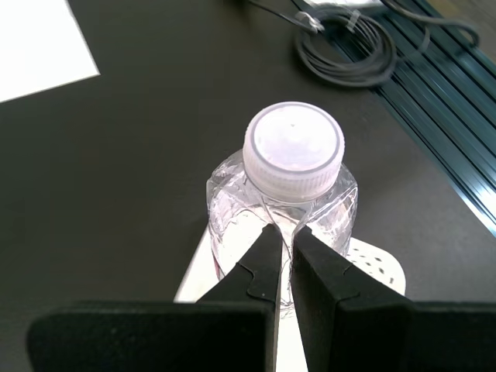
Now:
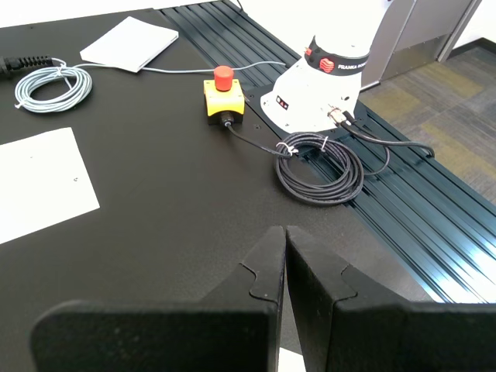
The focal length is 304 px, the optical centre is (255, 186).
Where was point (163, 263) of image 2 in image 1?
[167, 134]
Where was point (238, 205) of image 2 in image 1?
[251, 81]
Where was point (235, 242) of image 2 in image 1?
[246, 118]
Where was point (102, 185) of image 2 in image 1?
[96, 48]
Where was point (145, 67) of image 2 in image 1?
out of view
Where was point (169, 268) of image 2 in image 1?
[173, 139]
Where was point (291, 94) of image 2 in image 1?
out of view
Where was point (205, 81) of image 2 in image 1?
out of view
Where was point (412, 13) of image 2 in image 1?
out of view
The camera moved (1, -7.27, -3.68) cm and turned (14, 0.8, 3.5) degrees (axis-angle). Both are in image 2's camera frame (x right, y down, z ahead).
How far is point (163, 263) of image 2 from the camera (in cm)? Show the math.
In image 1: (167, 134)
Lens distortion: small
With the camera's turn undone = (167, 134) rotated by (-14, -0.8, -3.5) degrees = (162, 214)
Disparity in y = 214 − 263 = -49 px
Pixels from centre = 214 − 186 = 28 px
Depth = (focal length × move down − pixels from centre × move ahead) ÷ disparity = (304 × (-7.27) − 28 × (-3.68)) ÷ (-49) = (-2210.08 − (-103.04)) ÷ (-49) = -2107.04 ÷ (-49) = 43.0 cm
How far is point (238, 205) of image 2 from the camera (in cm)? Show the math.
In image 1: (251, 81)
Lens distortion: small
With the camera's turn undone = (251, 81) rotated by (-14, -0.8, -3.5) degrees = (243, 160)
Disparity in y = 160 − 205 = -45 px
Pixels from centre = 160 − 186 = -26 px
Depth = (focal length × move down − pixels from centre × move ahead) ÷ disparity = (304 × (-7.27) − (-26) × (-3.68)) ÷ (-45) = (-2210.08 − 95.68) ÷ (-45) = -2305.76 ÷ (-45) = 51.2 cm
